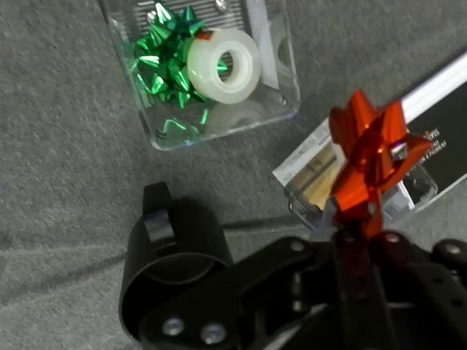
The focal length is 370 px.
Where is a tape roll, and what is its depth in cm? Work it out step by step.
Location: (227, 40)
Opposite edges: (224, 29), (224, 103)
Size in pixels = 103 - 29 = 74 px
Physical size ≈ 5.2 cm
Depth = focal length × physical size / size in pixels = 370 × 5.2 / 74 = 26.0 cm
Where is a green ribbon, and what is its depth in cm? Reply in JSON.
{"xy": [160, 50], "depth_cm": 26.5}
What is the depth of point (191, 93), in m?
0.283
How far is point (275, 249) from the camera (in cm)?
11.7
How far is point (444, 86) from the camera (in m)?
0.364
